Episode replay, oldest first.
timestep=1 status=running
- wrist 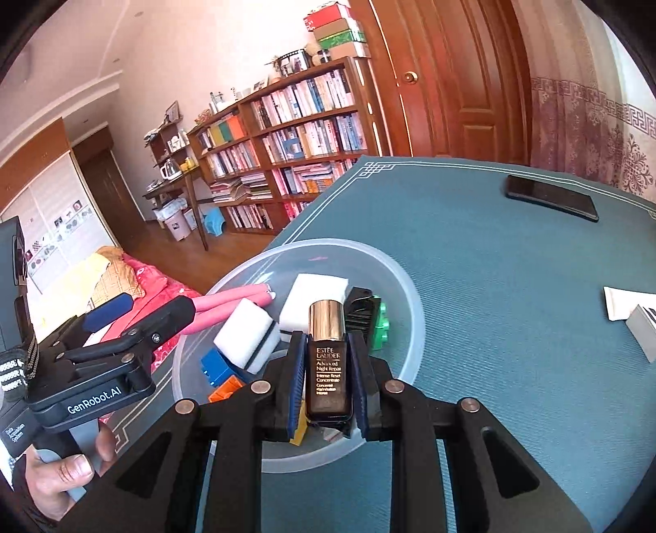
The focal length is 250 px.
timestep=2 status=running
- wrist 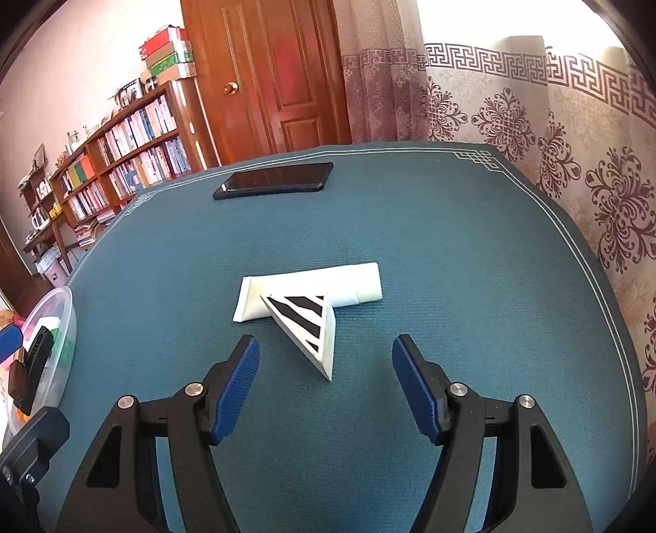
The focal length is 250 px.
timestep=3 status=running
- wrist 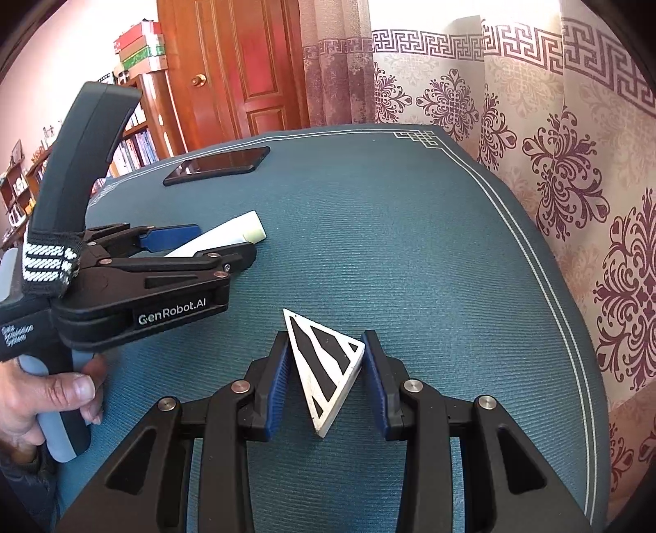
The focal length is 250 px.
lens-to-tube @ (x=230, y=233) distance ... 6.6 inches
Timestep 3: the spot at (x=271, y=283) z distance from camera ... 6.5 inches
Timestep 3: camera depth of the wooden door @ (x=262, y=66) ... 34.0 inches
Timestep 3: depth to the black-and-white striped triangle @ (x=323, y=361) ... 3.8 inches
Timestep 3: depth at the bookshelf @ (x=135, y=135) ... 36.1 inches
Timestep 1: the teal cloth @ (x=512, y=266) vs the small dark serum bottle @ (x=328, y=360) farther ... the teal cloth
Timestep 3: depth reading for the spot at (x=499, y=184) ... 8.7 inches
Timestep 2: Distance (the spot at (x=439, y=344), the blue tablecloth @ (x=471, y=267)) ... 2.9 inches
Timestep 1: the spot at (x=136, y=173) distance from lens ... 131.6 inches
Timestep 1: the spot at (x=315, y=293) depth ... 8.2 inches
